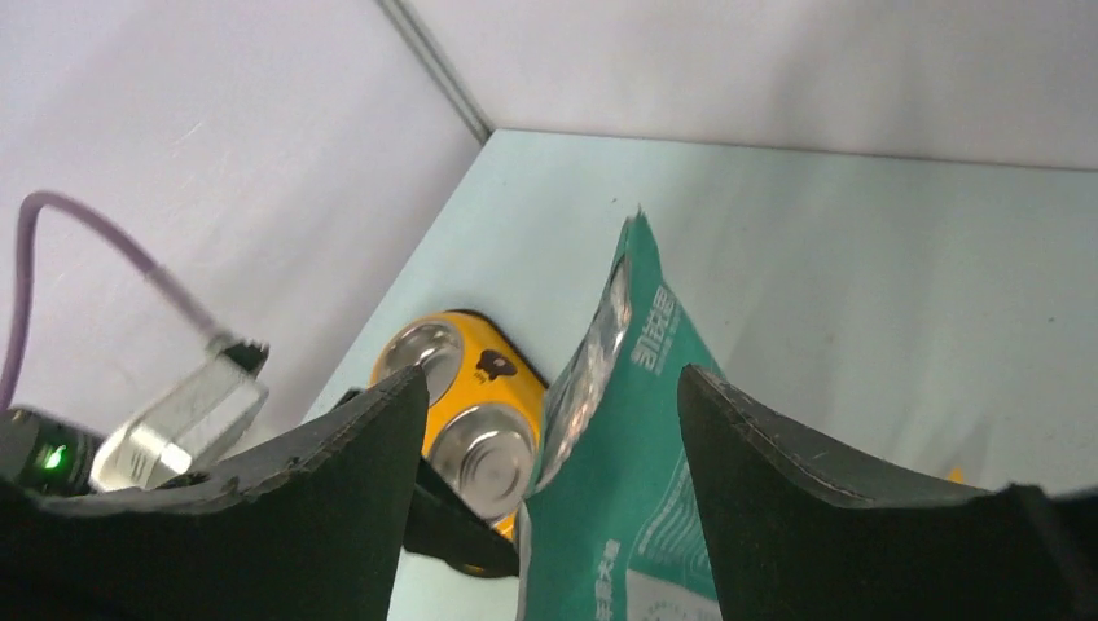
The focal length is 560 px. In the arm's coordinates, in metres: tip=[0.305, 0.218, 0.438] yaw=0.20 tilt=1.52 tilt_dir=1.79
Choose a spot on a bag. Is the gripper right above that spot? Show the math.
Bag: at (642, 346)
Going straight down, the gripper lands at: (769, 605)
Offset right in the image ≈ 0.003 m
Offset up in the image ≈ 0.063 m
Image right, in the arm's axes = (cos(yaw), sin(yaw)) = (cos(0.20), sin(0.20)) = (0.980, 0.199)
Image up, in the arm's axes = (-sin(yaw), cos(yaw)) = (-0.199, 0.980)
Move = offset right × image right + offset up × image up = 0.003 × (0.980, 0.199) + 0.063 × (-0.199, 0.980) = (-0.010, 0.062) m
Goal = tip + move = (0.305, 0.218) + (-0.010, 0.062) = (0.295, 0.280) m
Length of the move = √((-0.010)² + 0.062²) = 0.063 m
Lined up (within 0.02 m)? 0.063 ≥ 0.02, so no
